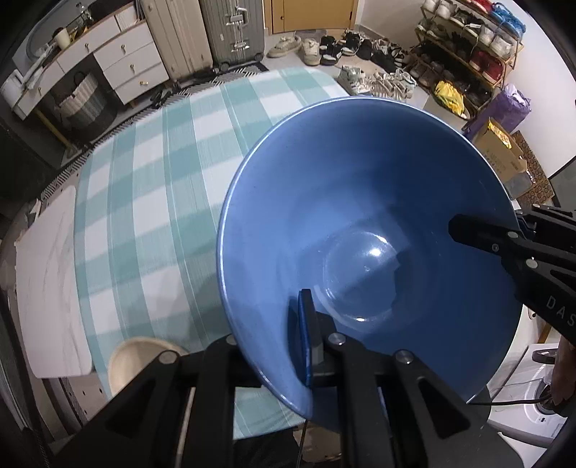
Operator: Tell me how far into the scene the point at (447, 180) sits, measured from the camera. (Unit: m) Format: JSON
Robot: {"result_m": 0.122}
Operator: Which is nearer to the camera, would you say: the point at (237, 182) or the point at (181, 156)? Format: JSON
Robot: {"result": "point at (237, 182)"}
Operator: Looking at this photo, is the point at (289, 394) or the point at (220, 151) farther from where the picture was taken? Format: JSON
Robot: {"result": "point at (220, 151)"}
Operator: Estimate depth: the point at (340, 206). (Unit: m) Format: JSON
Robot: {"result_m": 0.150}
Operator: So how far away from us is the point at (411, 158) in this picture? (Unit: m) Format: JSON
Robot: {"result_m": 0.128}
